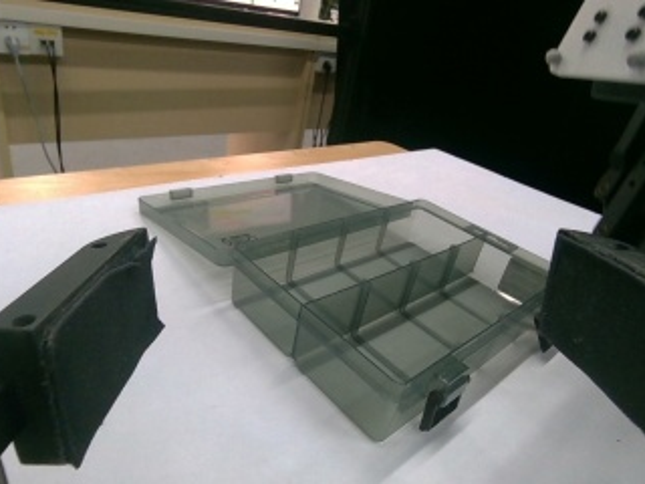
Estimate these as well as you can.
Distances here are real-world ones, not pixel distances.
### What is the Euclidean distance between the point at 281,115 and the point at 41,263? Roughly is fine.
167 cm

### What is the Euclidean distance between the point at 160,73 and the point at 81,25? Roughly is fine.
27 cm

### What is the Euclidean distance between the point at 331,309 and the point at 589,69? Roughly is fine.
16 cm

### In this picture, how far from the camera is the point at 41,263? Roughly is fine.
28 cm

